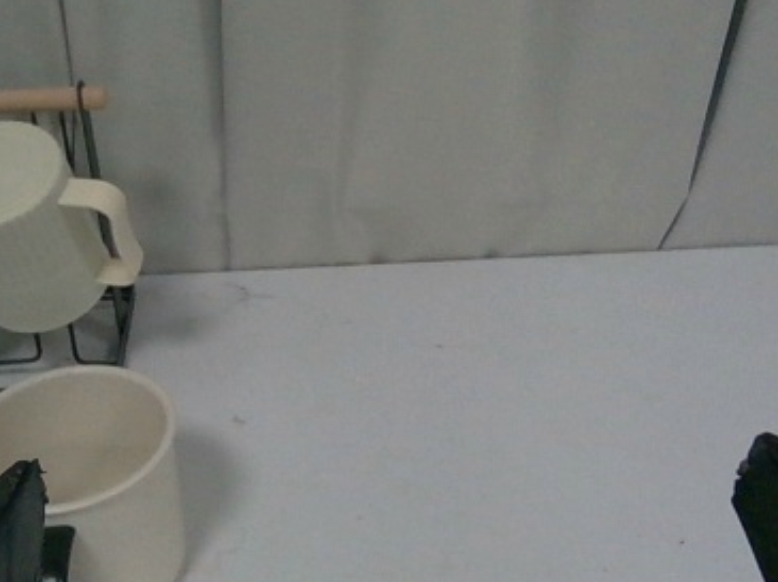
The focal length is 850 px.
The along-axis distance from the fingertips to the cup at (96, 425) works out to 259 mm.
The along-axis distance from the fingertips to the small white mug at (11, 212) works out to 303 mm.
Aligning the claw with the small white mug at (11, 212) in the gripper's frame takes 146 mm left and 114 mm down.
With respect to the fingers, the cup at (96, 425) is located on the left.
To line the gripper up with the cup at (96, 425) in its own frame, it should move 107 mm left and 213 mm down.
